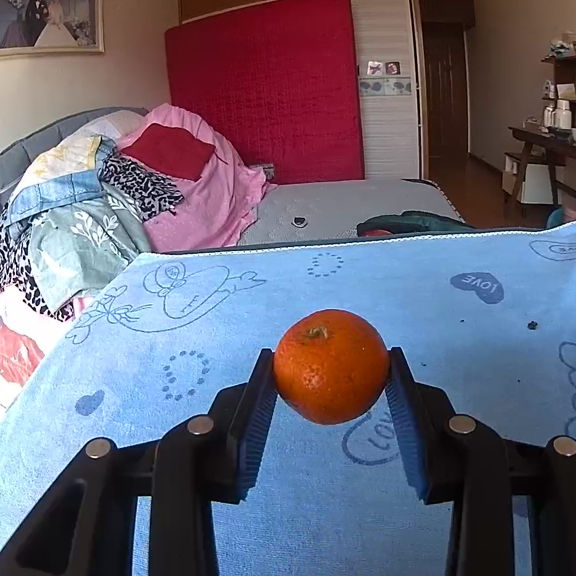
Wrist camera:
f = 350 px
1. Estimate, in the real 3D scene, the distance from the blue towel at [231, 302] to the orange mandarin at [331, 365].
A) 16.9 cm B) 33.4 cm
B
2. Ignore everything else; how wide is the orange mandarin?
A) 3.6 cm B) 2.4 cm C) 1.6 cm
A
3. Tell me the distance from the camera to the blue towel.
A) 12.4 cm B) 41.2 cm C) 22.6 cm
B
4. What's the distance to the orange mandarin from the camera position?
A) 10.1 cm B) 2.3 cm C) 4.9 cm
A
